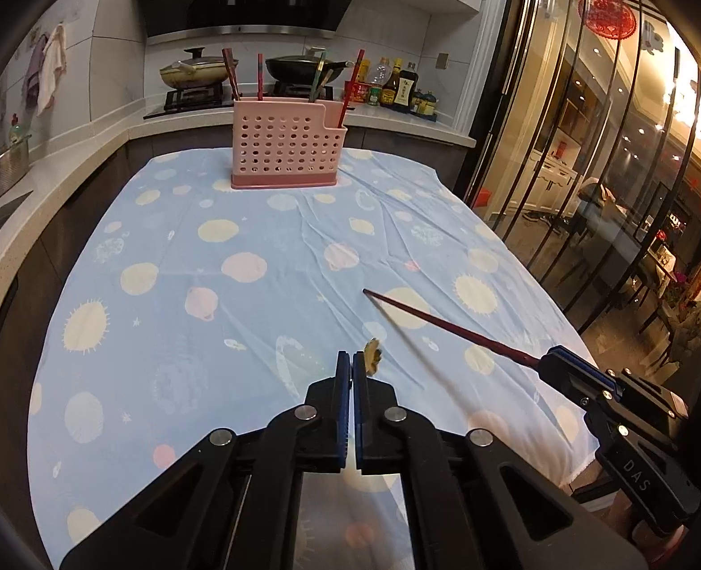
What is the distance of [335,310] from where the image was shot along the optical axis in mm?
261

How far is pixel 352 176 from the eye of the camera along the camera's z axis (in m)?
0.511

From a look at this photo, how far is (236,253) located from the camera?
0.950 ft

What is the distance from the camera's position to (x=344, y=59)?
106.2 centimetres

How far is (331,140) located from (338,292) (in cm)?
27.7

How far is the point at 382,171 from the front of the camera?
0.567 metres

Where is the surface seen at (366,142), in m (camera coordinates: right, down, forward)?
(0.058, -0.508, 0.889)

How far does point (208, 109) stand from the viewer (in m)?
0.672

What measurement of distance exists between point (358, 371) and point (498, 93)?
1.335 m

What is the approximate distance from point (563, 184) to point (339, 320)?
405.0 cm

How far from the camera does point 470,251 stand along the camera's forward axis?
391 mm

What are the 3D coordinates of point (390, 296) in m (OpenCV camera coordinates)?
(0.042, 0.012, 0.289)

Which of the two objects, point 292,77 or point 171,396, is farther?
point 292,77

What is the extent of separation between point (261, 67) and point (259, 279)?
1.172 ft

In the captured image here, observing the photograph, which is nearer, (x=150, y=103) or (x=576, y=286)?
(x=150, y=103)

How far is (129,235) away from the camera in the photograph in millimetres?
276

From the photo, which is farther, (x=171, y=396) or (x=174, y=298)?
(x=174, y=298)
